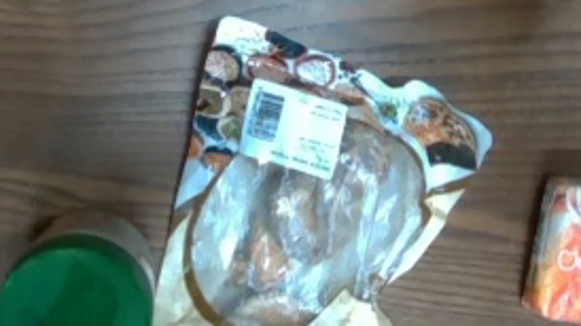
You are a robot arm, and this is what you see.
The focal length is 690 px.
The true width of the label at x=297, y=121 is 48 mm.
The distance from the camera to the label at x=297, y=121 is 340 mm.
